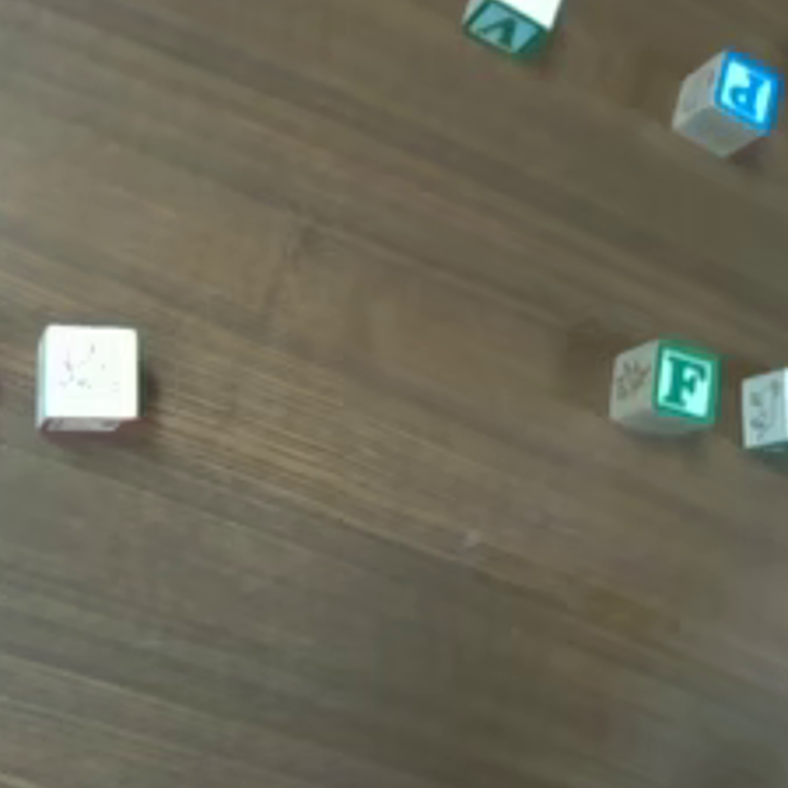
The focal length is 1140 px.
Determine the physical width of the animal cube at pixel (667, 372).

about 39 millimeters

